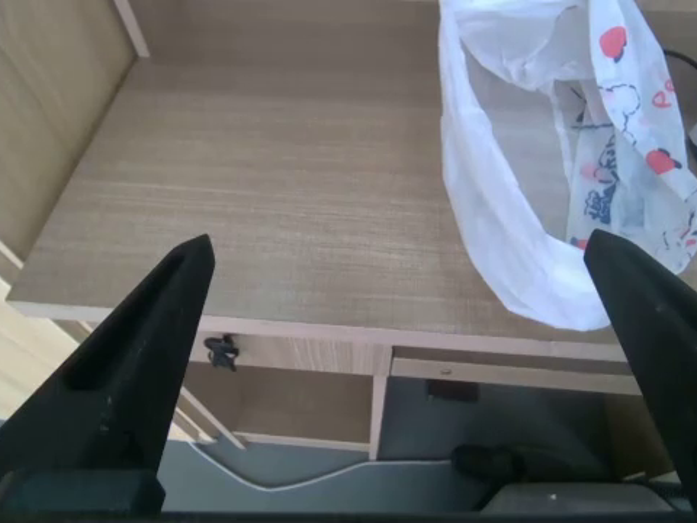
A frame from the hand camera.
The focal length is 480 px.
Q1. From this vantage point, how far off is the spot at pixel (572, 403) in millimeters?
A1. 1037mm

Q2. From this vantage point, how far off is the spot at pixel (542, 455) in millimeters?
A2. 977mm

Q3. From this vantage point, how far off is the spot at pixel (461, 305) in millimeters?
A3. 377mm

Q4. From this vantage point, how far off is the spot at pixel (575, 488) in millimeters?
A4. 940mm

